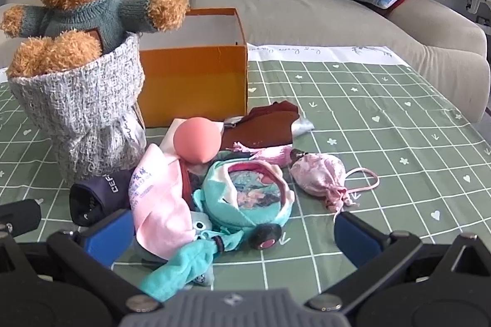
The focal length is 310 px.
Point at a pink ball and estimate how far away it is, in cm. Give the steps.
Position in the image: (196, 139)
Edge pixels: (173, 140), (220, 140)
Apparent size = 220 - 173 = 47 px
Real size: about 5.2 cm
Distance = focal length * real size / apparent size = 310 * 5.2 / 47 = 34.3 cm
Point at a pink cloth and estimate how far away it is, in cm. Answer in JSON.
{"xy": [161, 215], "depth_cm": 25.2}
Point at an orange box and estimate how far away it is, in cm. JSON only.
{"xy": [194, 66], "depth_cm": 37.8}
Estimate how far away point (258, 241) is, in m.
0.26
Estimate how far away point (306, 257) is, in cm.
27.1
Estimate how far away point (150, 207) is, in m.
0.26
